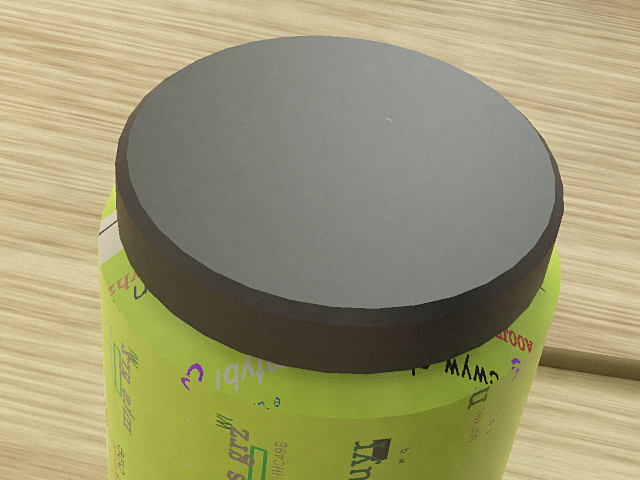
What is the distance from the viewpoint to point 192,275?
192 millimetres

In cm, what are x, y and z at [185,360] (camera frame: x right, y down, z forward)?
(-2.2, 2.0, 20.2)

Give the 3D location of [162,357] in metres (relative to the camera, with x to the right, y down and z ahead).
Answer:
(-0.026, 0.020, 0.203)

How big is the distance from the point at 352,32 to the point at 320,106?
9.28 inches

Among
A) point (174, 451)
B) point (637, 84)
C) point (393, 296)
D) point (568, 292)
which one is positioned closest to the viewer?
point (393, 296)

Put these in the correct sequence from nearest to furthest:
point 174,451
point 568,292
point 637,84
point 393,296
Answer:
1. point 393,296
2. point 174,451
3. point 568,292
4. point 637,84

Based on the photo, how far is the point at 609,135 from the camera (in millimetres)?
422

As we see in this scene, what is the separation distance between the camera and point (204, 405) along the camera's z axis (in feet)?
0.668

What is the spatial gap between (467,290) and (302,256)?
0.088 ft

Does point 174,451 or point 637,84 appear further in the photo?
point 637,84

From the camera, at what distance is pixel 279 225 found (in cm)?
20.0

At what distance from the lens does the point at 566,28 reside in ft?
1.544

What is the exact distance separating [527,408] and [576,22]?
7.91 inches

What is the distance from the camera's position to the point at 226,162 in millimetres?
211

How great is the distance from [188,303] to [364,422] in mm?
34

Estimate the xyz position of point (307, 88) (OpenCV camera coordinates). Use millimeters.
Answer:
(-2, -28, 229)

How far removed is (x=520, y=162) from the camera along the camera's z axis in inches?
8.60

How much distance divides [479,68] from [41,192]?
0.167m

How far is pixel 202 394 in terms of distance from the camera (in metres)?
0.202

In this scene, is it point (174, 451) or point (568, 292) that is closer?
point (174, 451)

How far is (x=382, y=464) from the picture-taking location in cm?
20.7

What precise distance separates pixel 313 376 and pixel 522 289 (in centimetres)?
3.7
